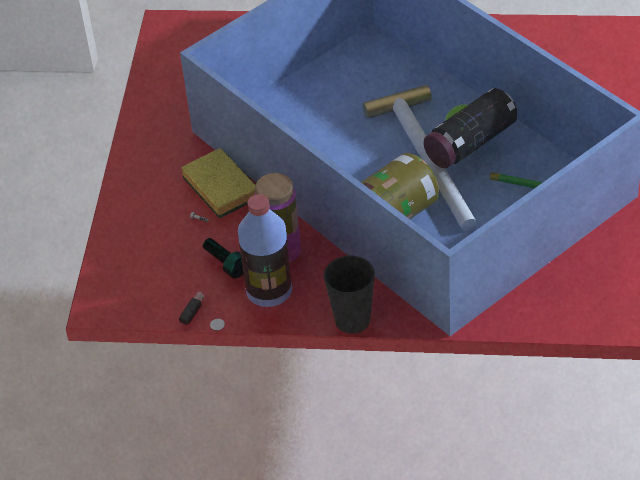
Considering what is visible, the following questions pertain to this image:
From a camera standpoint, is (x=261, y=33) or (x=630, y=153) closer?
(x=630, y=153)

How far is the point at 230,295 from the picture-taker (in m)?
2.591

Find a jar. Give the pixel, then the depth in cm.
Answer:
[470,128], 265.5 cm

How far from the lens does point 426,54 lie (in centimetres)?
291.5

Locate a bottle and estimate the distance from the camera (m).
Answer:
[264,254], 2.488 m

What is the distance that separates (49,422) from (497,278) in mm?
1214

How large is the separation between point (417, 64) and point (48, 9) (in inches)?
52.07

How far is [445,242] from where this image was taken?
2633 mm

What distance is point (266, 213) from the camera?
2465 mm

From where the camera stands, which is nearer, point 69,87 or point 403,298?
point 403,298

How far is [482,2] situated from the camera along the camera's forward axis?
4.177 meters

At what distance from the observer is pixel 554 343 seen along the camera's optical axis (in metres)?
2.491

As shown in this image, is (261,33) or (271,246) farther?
(261,33)

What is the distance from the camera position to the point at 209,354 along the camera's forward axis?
3486 millimetres

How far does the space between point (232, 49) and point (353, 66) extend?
0.240 m

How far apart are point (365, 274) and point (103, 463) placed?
1.018 meters

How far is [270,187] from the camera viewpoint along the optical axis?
253.7 centimetres

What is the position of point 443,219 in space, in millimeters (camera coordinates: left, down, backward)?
(-189, -31, -2666)

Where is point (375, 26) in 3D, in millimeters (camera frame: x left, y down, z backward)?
(-95, -365, -2984)
